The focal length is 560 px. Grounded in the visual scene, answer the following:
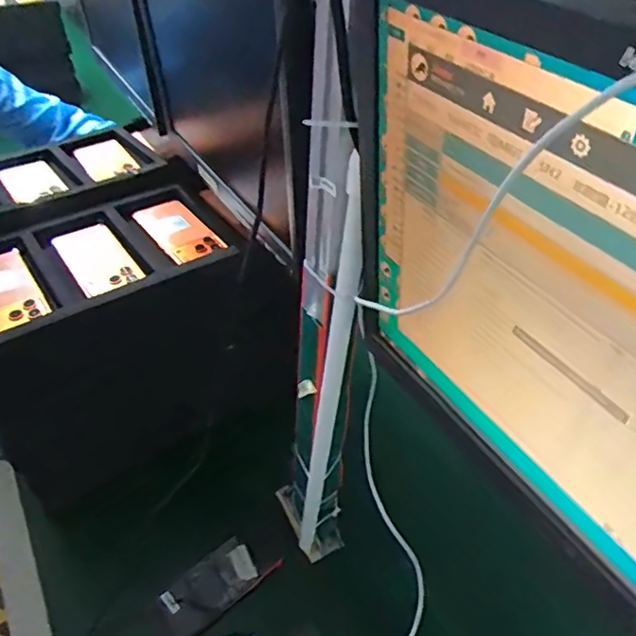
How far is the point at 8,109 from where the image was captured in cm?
105.4

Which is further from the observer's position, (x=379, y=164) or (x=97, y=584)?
(x=97, y=584)

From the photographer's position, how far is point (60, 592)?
0.696 m

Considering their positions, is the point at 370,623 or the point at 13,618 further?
the point at 13,618

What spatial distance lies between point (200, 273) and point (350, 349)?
0.858 feet

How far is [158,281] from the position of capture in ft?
2.306

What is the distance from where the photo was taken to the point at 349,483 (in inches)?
31.42

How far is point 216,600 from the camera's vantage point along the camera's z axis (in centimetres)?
74.5

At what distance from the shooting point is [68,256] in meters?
0.843

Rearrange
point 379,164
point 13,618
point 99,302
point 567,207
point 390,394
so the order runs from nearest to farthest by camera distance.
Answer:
point 567,207, point 379,164, point 390,394, point 99,302, point 13,618

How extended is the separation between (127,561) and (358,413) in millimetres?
384

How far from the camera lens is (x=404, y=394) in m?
0.596

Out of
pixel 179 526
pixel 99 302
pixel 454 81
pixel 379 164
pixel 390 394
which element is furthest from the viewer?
pixel 179 526

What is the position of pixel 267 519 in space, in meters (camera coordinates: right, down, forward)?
(-0.075, 0.298, 0.829)

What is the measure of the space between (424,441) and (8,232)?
0.610 meters

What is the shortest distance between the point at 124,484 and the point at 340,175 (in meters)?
0.516

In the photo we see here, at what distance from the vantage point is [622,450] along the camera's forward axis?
0.288 m

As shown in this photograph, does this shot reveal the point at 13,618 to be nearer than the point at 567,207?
No

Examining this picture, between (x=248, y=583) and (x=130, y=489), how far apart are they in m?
0.203

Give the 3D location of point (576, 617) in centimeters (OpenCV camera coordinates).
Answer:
(26.0, 30.1, 56.3)

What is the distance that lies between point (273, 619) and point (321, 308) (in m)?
0.510

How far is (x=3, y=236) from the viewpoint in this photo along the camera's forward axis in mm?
752

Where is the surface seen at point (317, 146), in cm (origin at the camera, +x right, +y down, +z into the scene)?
(0.0, -13.6, 44.2)
